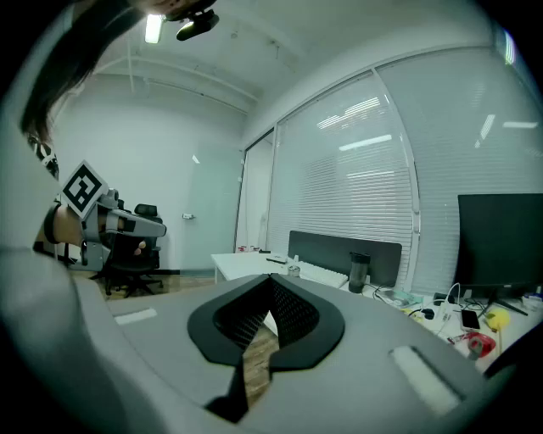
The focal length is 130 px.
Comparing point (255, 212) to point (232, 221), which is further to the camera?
point (255, 212)

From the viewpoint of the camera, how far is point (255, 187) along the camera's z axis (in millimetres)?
2257

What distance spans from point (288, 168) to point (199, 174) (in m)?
1.426

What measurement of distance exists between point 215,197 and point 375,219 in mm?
2010

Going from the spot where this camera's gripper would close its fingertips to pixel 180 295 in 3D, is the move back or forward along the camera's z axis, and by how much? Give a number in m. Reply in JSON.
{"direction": "back", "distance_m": 0.045}

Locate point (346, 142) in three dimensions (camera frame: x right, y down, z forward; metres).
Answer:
(0.526, -0.502, 0.768)

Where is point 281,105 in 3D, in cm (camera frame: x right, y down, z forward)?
(11.9, -145.9, 142.5)

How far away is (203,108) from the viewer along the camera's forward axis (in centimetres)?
175.0

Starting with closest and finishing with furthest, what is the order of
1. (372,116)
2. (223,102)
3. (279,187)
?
(372,116) → (279,187) → (223,102)

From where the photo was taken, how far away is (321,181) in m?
0.917

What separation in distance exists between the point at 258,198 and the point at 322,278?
6.129 feet

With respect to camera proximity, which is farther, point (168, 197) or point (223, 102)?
point (223, 102)

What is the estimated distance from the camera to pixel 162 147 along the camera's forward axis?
58.23 inches

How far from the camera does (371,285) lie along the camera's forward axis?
0.525 metres

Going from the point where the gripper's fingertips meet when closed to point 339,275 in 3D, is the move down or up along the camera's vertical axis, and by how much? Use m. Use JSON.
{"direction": "down", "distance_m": 0.304}

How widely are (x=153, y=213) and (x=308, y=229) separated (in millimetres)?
1972

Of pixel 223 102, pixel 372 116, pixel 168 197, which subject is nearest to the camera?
pixel 372 116

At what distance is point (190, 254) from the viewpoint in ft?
5.670

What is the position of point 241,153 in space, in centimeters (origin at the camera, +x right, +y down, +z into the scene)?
(-55.5, -106.4, 213.1)

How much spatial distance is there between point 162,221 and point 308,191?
77.21 inches

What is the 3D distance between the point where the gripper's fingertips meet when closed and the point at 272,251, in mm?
1187

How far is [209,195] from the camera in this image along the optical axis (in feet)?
6.195

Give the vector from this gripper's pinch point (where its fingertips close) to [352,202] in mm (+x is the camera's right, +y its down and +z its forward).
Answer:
(505, -123, 613)

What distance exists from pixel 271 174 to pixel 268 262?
3.137 feet

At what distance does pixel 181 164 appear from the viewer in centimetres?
165.5

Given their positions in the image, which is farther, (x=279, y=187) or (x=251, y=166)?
(x=251, y=166)

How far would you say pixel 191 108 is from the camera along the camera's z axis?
1.640m
